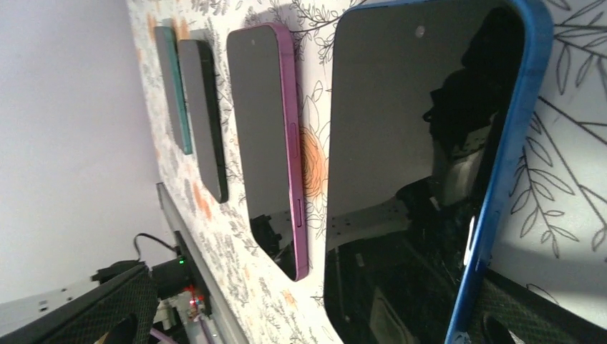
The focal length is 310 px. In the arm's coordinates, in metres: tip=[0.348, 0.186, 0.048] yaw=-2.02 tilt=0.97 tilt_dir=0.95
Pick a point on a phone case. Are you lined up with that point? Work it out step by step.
Phone case: pixel (542, 24)
Going straight down, the gripper lands at: (385, 251)
Gap right in the picture ≈ 0.038 m
Gap up in the picture ≈ 0.071 m
Picture right, in the arm's axes = (cos(yaw), sin(yaw)) = (cos(-2.02), sin(-2.02)) = (-0.434, -0.901)
Picture up, in the arm's axes = (-sin(yaw), cos(yaw)) = (0.901, -0.434)
Move = gap right × picture right + gap up × picture up = 0.038 × (-0.434, -0.901) + 0.071 × (0.901, -0.434) = (0.047, -0.065) m
Target = tip + move = (0.348, 0.186) + (0.047, -0.065) = (0.395, 0.121) m
Length of the move = √(0.047² + (-0.065)²) = 0.080 m
Lined up (within 0.02 m)? 0.080 ≥ 0.02, so no
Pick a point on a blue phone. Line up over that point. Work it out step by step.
Blue phone: pixel (441, 60)
Going straight down, the gripper lands at: (385, 251)
Gap right in the picture ≈ 0.017 m
Gap up in the picture ≈ 0.065 m
Picture right, in the arm's axes = (cos(yaw), sin(yaw)) = (cos(-2.02), sin(-2.02)) = (-0.434, -0.901)
Picture up, in the arm's axes = (-sin(yaw), cos(yaw)) = (0.901, -0.434)
Move = gap right × picture right + gap up × picture up = 0.017 × (-0.434, -0.901) + 0.065 × (0.901, -0.434) = (0.051, -0.044) m
Target = tip + move = (0.348, 0.186) + (0.051, -0.044) = (0.399, 0.142) m
Length of the move = √(0.051² + (-0.044)²) = 0.067 m
Lined up to begin with (within 0.02 m)? 0.067 ≥ 0.02, so no
